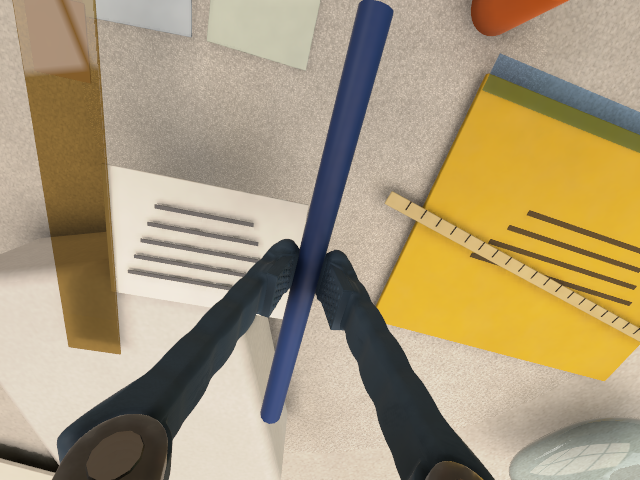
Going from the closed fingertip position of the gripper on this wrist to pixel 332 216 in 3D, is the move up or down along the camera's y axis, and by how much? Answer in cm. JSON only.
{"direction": "up", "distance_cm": 3.0}

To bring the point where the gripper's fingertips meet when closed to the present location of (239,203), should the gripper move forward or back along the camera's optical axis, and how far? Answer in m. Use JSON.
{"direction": "forward", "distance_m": 0.075}

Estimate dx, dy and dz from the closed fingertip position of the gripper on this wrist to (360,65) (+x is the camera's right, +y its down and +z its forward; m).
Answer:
(0.026, -0.094, -0.053)

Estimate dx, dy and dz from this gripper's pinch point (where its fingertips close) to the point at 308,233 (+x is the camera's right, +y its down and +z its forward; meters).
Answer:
(0.001, -0.021, -0.021)

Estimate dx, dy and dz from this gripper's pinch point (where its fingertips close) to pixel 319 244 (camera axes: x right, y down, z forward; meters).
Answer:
(0.007, -0.015, -0.021)

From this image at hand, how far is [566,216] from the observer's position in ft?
1.324

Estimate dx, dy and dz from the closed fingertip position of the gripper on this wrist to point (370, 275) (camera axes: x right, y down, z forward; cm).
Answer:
(8.9, 4.0, 27.5)

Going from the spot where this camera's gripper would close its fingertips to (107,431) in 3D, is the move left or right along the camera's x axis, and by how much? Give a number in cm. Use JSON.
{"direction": "left", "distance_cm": 3.7}

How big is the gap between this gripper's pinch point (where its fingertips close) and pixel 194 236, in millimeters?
142

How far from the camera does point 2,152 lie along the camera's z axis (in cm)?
37.3

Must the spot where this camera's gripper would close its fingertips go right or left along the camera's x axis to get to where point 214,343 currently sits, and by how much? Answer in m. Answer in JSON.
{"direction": "left", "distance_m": 0.027}

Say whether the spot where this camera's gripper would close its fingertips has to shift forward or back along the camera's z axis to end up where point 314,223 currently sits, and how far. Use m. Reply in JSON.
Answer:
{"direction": "back", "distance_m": 0.025}

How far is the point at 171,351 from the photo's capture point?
8.3 cm

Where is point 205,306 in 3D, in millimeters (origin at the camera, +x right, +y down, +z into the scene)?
(-120, 70, 292)

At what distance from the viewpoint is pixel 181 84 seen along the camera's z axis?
346 millimetres

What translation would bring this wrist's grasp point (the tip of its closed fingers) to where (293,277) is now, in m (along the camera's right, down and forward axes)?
(-0.008, 0.005, -0.007)

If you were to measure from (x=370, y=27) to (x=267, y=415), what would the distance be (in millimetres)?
243

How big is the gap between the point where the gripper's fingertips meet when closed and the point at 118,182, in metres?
0.193
